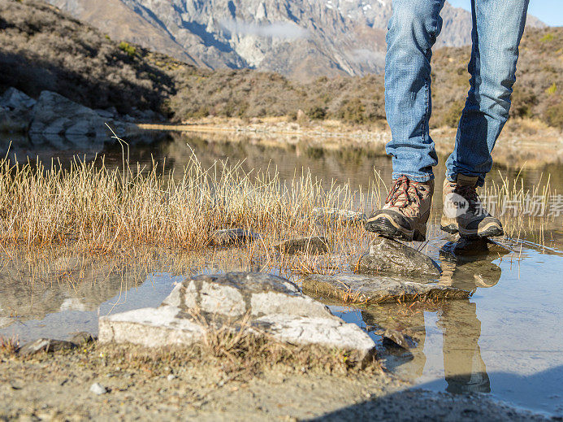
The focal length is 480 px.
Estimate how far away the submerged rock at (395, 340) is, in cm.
165.2
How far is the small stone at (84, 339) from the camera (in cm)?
152.0
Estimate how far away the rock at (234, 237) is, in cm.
334.2
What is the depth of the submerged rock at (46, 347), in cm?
142.7
